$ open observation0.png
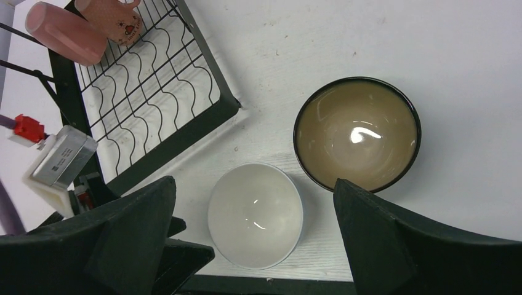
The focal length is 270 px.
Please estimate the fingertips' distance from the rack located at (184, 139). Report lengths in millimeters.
248 millimeters
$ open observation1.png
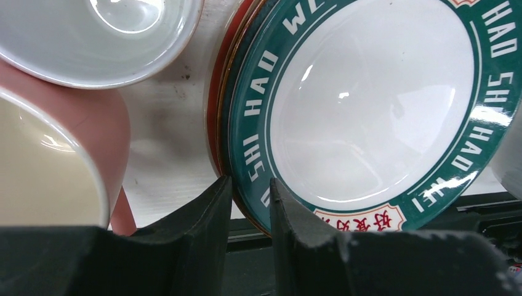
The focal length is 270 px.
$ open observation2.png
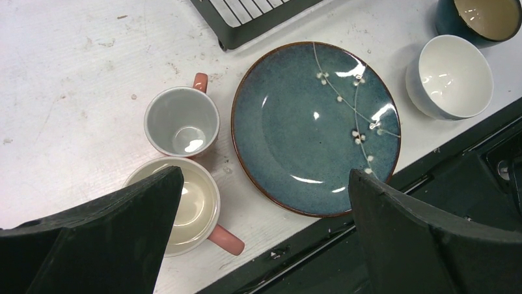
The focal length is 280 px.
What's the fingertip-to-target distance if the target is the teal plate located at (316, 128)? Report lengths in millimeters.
212 millimeters
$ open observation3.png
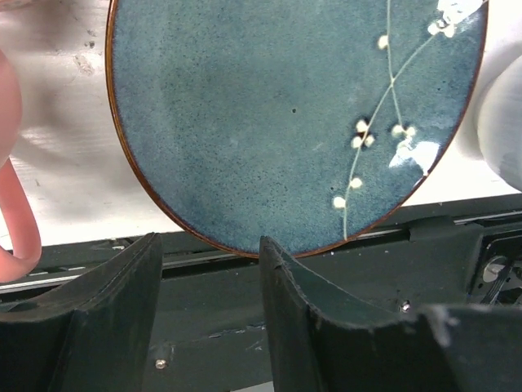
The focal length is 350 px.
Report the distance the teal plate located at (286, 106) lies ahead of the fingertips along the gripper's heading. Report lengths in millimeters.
88 millimeters
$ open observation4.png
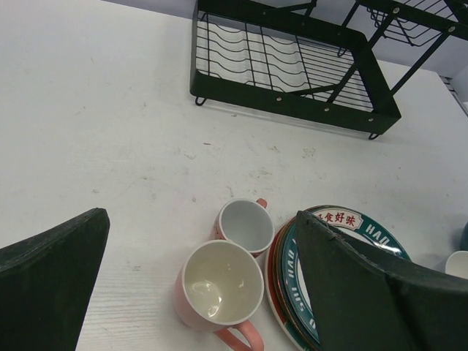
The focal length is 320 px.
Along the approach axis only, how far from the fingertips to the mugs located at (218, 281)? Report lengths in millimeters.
66 millimeters
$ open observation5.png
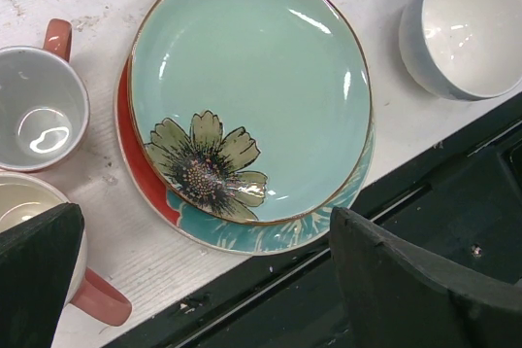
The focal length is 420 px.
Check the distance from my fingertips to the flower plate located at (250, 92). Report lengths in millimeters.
204 millimeters
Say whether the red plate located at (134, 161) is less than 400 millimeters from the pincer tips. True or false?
True
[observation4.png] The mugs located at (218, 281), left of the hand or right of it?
Right
